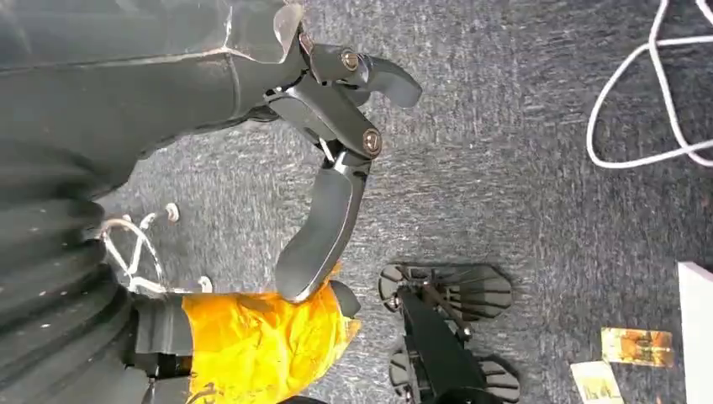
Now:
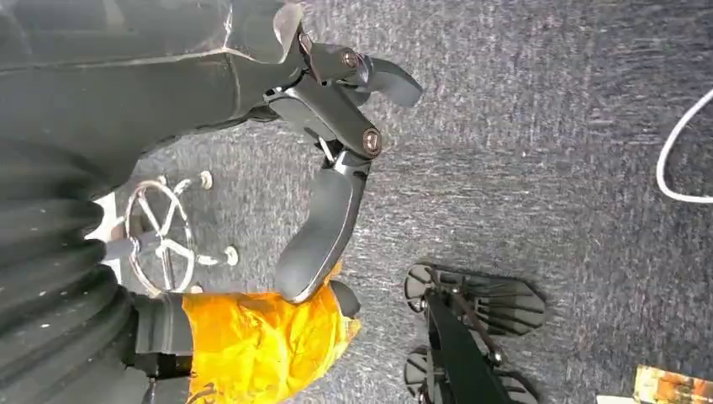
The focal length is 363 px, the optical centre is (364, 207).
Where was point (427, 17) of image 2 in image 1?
[367, 31]
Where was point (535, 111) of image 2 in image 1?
[475, 105]
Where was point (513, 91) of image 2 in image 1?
[453, 89]
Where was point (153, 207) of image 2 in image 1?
[119, 247]
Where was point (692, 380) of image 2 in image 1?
[649, 333]
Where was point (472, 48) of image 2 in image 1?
[411, 55]
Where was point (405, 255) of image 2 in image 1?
[376, 258]
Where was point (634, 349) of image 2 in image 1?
[595, 314]
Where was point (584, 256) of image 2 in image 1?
[538, 232]
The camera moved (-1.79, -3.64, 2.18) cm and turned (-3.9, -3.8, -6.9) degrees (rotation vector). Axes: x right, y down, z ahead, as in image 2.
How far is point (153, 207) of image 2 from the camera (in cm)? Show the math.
Same point in image 1: (119, 247)
Lens distortion: small
Without the rotation = (119, 247) rotated by (3.9, 3.8, 6.9) degrees = (152, 194)
Parallax in y = 194 - 207 = -13 px
Pixels from centre = 194 - 207 = -13 px
Depth = (focal length * move down - pixels from centre * move ahead) / parallax = (363 * (-3.64) - (-13) * 2.18) / (-13) = (-1321.32 - (-28.34)) / (-13) = -1292.98 / (-13) = 99.5 cm
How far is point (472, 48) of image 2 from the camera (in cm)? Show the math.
Same point in image 1: (411, 55)
Lens distortion: small
Without the rotation = (411, 55) rotated by (3.9, 3.8, 6.9) degrees = (458, 32)
Parallax in y = 32 - 48 = -16 px
Pixels from centre = 32 - 207 = -175 px
Depth = (focal length * move down - pixels from centre * move ahead) / parallax = (363 * (-3.64) - (-175) * 2.18) / (-16) = (-1321.32 - (-381.5)) / (-16) = -939.82 / (-16) = 58.7 cm
